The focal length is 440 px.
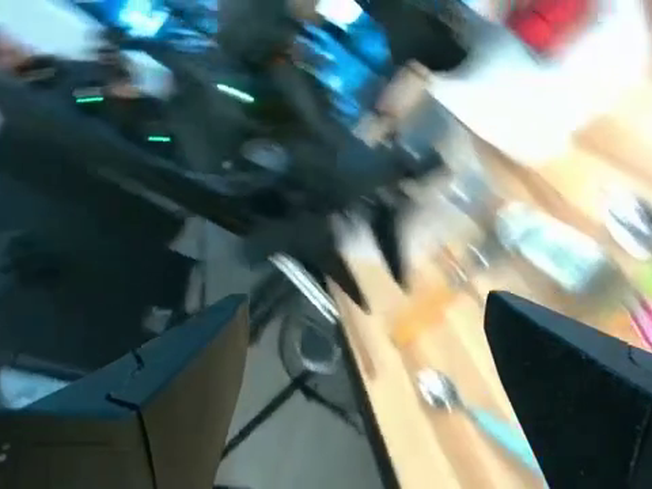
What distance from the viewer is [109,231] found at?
335.6cm

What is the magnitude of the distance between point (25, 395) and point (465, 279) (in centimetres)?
262.7

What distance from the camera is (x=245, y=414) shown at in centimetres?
222.8

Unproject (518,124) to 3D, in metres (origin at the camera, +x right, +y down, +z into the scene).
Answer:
(0.198, -0.124, 0.450)

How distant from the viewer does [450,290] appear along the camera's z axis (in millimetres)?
510

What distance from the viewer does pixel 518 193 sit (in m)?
0.498

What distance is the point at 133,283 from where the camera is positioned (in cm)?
321.6

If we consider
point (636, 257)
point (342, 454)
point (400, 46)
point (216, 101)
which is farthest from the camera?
point (342, 454)

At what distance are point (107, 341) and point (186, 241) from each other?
1.285 m

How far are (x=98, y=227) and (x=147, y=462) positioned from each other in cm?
364.4

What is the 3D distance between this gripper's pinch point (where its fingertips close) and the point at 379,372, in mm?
460

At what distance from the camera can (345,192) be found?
0.328m

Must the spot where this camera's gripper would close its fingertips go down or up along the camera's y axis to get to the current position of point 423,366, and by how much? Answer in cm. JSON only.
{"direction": "down", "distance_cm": 11.9}

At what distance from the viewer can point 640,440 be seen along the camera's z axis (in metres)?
0.060

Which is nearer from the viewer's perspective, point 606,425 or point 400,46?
point 606,425

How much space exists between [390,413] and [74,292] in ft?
9.422

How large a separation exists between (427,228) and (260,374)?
1894 millimetres

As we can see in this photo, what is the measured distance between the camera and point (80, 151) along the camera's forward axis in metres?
0.537

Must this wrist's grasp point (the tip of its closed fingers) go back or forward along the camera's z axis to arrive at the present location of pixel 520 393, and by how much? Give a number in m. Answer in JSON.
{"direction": "back", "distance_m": 0.019}

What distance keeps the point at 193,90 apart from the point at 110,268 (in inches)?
126.49

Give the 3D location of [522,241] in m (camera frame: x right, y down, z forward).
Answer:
(0.188, -0.003, 0.420)

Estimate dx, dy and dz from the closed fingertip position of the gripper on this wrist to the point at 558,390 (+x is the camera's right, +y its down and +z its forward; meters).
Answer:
(0.029, 0.008, -0.031)

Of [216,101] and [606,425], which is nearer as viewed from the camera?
[606,425]

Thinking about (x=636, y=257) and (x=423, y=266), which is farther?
(x=423, y=266)

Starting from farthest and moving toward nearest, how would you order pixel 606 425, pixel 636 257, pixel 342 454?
pixel 342 454 > pixel 636 257 > pixel 606 425

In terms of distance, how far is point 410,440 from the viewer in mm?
470

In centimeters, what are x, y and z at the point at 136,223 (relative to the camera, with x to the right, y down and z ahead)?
(-153.5, -17.2, 361.3)
